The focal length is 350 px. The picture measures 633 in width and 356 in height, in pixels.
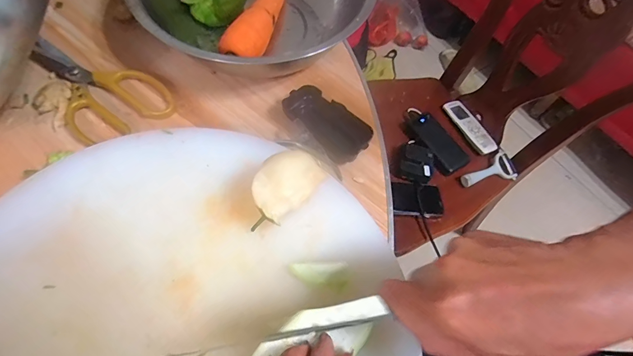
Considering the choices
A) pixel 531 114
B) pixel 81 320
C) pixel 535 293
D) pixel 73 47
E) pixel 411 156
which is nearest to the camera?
pixel 535 293

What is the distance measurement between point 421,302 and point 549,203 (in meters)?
1.232

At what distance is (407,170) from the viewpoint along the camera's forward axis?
0.747 meters

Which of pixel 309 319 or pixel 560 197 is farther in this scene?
pixel 560 197

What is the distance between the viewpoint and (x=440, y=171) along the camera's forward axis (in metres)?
0.775

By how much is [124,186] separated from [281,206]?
0.161m

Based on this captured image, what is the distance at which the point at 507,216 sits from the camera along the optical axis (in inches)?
46.45

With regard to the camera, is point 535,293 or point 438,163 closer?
point 535,293

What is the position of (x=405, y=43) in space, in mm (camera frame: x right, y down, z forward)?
(379, -573, 1509)

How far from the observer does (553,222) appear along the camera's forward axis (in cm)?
117.8

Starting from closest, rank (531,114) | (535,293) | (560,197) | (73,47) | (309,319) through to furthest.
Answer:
(535,293) < (309,319) < (73,47) < (560,197) < (531,114)

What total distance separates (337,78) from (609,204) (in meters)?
1.265

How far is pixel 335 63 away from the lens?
0.489m

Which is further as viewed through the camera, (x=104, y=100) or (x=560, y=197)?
(x=560, y=197)

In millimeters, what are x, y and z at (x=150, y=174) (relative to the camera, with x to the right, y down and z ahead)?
(-165, -4, 354)

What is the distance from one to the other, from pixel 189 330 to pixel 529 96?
0.821 metres

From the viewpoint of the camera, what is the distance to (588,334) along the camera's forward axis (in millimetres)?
192

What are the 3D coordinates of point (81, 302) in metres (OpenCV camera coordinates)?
(-0.197, 0.104, 0.297)

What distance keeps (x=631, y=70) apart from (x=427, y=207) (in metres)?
0.904

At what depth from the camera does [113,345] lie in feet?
0.928

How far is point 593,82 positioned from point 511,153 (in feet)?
1.167

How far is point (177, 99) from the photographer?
1.441 ft

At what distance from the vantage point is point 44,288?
0.299m
